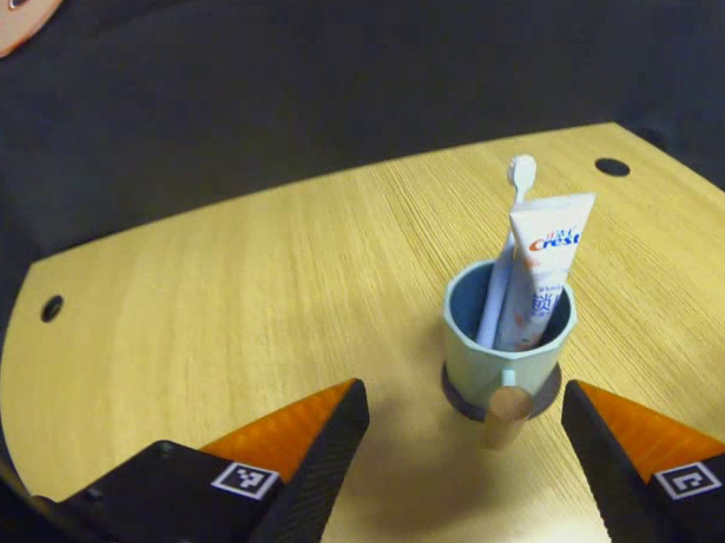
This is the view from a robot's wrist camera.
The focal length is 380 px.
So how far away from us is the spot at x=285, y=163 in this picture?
Approximately 0.489 m.

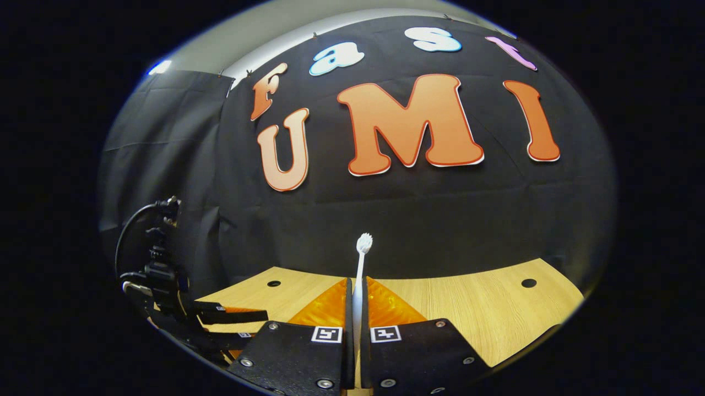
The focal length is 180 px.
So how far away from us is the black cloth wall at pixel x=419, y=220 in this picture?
Approximately 0.424 m.

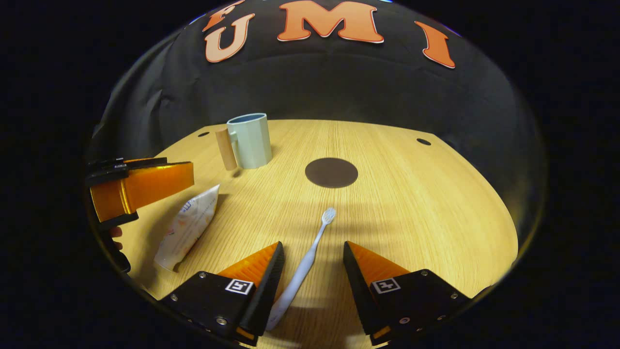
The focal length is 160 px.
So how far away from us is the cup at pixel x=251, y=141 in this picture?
Approximately 0.232 m.

